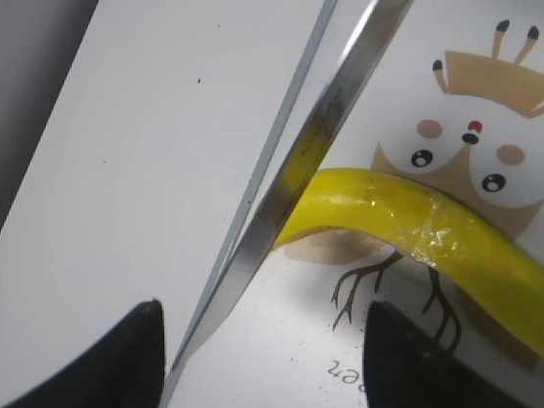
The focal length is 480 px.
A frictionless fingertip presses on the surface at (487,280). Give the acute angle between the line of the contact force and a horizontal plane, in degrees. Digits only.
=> 84
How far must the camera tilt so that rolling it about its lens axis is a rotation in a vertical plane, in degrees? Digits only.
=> 72
